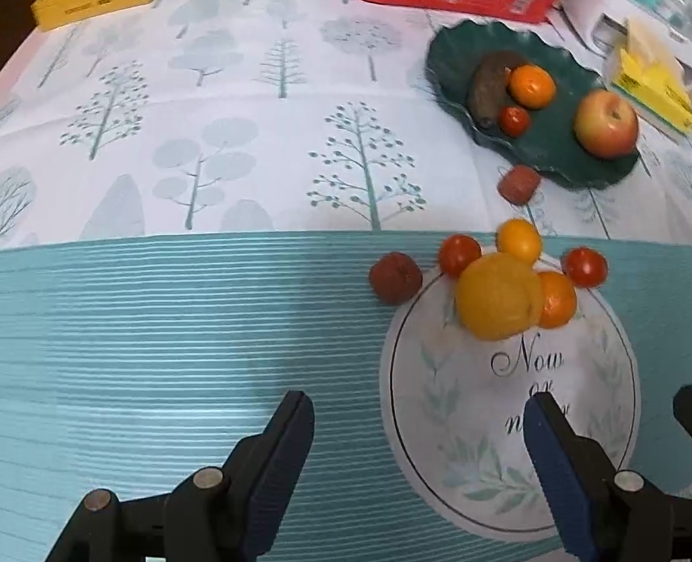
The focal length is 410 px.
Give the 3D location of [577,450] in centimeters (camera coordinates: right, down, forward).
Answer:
(5.3, 4.0, 7.8)

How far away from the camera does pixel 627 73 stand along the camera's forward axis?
367mm

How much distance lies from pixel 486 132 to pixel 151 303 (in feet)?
0.957

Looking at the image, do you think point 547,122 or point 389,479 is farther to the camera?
point 547,122

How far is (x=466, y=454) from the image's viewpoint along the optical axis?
0.219 m

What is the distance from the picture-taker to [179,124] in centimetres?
29.5

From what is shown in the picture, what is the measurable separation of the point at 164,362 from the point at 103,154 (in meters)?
0.184

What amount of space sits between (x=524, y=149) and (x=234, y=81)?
26.5cm

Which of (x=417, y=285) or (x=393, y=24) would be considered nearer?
(x=417, y=285)

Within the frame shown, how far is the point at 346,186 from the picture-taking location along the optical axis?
28.7cm

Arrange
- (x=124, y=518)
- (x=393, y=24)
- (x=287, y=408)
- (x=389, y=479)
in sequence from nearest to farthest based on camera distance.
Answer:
(x=124, y=518) < (x=287, y=408) < (x=389, y=479) < (x=393, y=24)

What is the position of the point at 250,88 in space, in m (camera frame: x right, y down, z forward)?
(-0.088, -0.166, 0.320)

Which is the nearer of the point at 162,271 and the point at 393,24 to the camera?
the point at 162,271

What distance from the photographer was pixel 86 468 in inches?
7.47

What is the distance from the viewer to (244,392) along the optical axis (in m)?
0.222

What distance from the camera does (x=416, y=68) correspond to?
35.7 cm

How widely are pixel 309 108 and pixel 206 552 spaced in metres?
0.321

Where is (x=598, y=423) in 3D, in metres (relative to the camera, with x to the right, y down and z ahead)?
(0.175, 0.102, 0.233)

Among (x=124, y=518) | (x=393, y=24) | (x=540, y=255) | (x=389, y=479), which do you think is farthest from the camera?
(x=393, y=24)

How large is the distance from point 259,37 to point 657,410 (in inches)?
19.72

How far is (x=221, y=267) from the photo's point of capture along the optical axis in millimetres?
251

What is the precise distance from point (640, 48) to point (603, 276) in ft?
1.198

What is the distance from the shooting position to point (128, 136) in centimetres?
28.7
